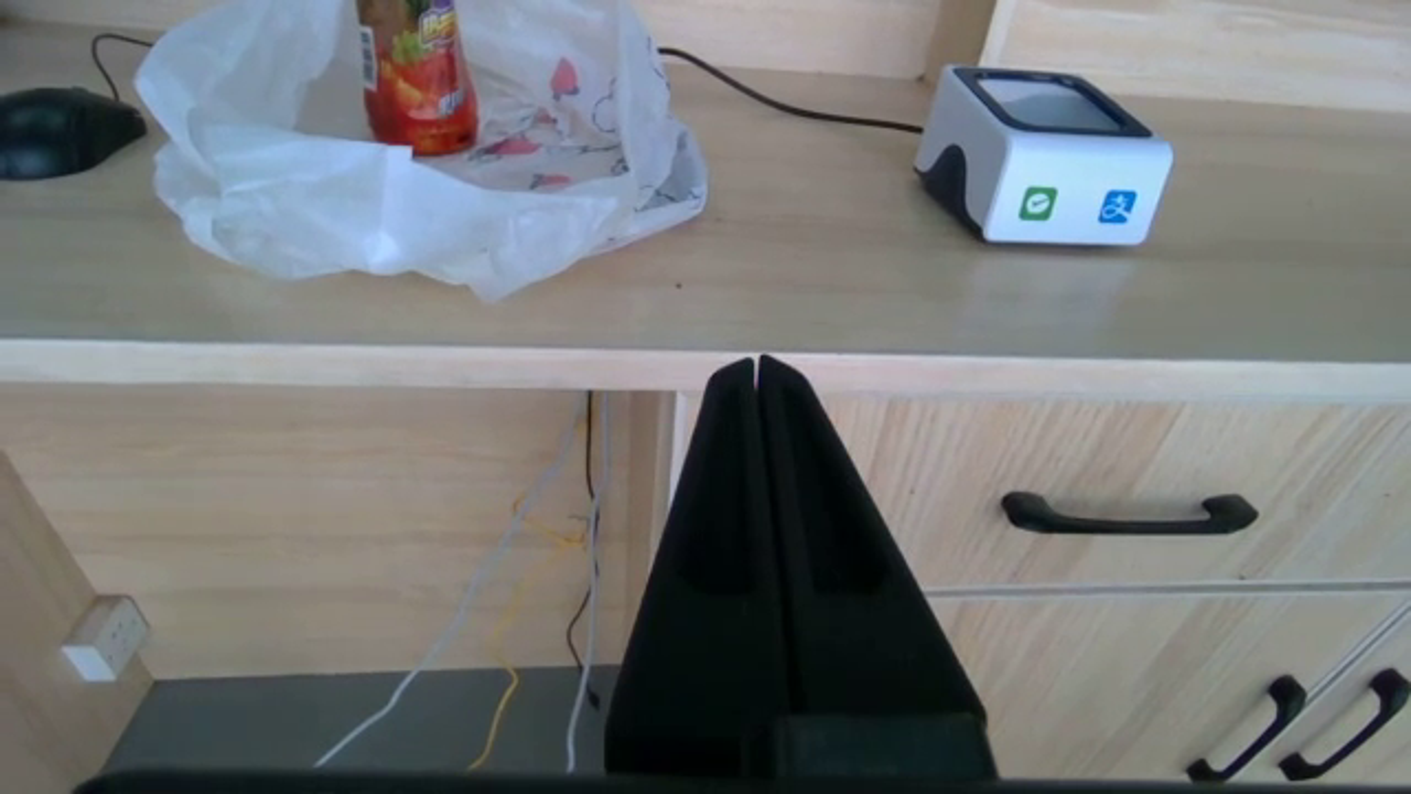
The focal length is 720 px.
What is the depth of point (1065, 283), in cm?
33.7
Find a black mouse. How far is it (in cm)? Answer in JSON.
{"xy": [67, 124], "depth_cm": 36.8}
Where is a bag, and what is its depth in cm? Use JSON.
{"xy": [488, 230], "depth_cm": 26.0}
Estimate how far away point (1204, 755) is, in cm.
50.3
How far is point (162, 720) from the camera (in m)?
1.08
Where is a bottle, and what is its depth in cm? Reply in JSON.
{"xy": [419, 91], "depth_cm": 40.3}
